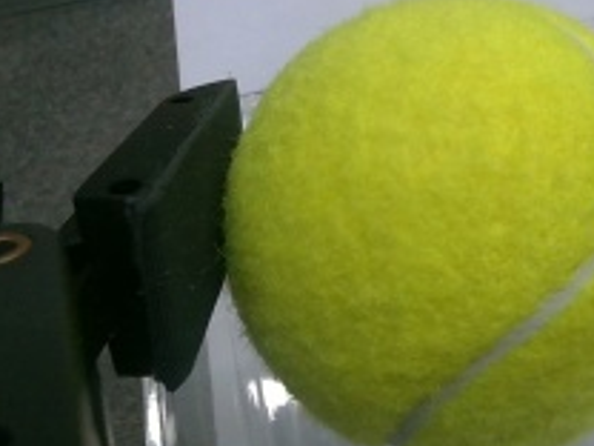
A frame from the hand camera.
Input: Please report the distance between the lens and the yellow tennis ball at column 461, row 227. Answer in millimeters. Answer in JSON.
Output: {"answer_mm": 75}
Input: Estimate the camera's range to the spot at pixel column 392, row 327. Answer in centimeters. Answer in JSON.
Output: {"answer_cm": 8}
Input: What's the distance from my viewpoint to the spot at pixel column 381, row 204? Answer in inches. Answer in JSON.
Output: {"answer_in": 3}
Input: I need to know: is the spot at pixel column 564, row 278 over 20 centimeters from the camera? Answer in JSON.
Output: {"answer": false}
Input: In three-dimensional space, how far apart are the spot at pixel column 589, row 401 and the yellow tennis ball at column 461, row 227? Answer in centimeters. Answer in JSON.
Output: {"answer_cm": 3}
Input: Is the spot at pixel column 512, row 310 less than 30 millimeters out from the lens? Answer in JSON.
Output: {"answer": false}
